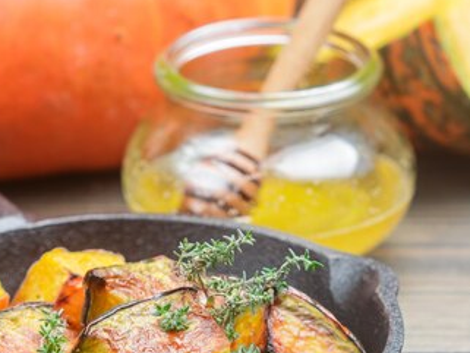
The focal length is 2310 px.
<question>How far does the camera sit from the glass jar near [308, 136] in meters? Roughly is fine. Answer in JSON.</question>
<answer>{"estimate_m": 0.75}</answer>
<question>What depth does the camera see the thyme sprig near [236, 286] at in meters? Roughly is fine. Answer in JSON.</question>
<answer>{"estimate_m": 0.61}</answer>
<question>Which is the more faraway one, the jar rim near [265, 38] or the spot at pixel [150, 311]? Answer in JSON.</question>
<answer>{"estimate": "jar rim near [265, 38]"}</answer>
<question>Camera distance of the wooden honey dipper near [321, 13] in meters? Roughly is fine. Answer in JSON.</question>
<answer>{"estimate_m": 0.77}</answer>
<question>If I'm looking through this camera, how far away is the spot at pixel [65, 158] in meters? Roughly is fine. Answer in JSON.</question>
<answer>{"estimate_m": 0.84}</answer>
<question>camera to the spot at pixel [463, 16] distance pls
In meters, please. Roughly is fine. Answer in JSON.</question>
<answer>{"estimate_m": 0.80}</answer>
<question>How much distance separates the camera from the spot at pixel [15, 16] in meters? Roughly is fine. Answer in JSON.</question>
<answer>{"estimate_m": 0.81}</answer>
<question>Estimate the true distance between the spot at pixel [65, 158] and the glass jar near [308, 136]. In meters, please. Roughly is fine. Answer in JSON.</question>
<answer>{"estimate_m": 0.12}</answer>
